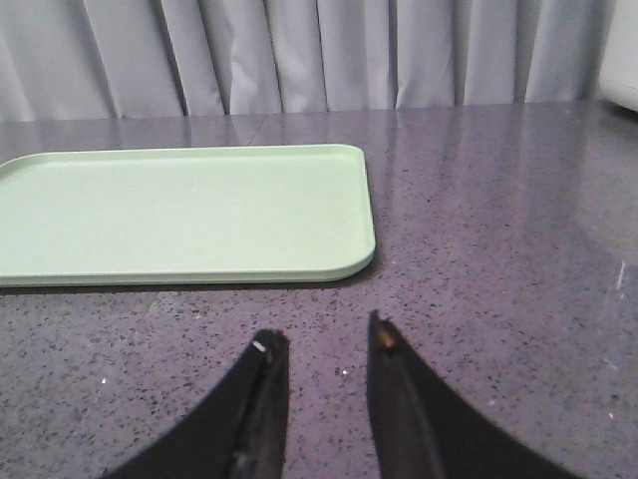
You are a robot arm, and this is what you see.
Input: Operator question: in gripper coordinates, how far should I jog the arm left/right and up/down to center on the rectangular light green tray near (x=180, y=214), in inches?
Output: The gripper should go 4.6 inches to the left and 2.4 inches down.
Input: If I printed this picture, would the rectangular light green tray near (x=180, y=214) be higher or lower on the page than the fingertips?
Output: In the picture, the rectangular light green tray near (x=180, y=214) appears higher than the fingertips.
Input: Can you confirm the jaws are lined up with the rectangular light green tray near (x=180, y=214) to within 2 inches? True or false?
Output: false
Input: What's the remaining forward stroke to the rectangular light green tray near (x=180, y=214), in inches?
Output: 11.1 inches along the approach axis.
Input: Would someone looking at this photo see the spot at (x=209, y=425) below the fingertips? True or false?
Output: True.
